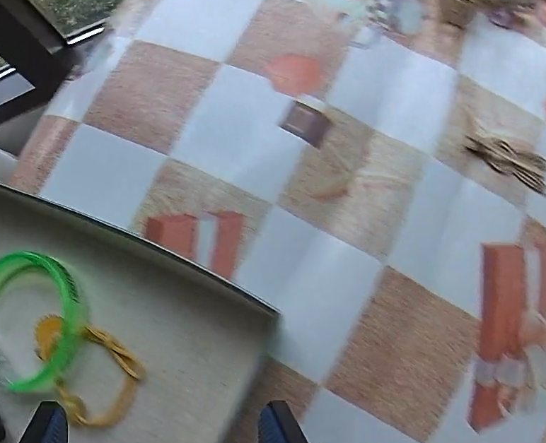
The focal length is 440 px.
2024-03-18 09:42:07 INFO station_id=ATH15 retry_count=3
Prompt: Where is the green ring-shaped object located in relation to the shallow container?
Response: The green ring-shaped object is inside the shallow container.

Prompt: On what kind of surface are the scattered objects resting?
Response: A brown and white checked surface

Prompt: How far does the surface at column 454, row 78 sit from the checked worktop at column 385, row 118? In mm, please. Roughly is fine. Leave out the unit.
Response: 58

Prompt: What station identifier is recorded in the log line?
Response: The recorded station identifier is ATH15.

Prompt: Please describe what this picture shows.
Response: The picture shows a shallow container holding a green ring-shaped object and a yellowish looped item, on a checked surface with several small objects scattered across it.

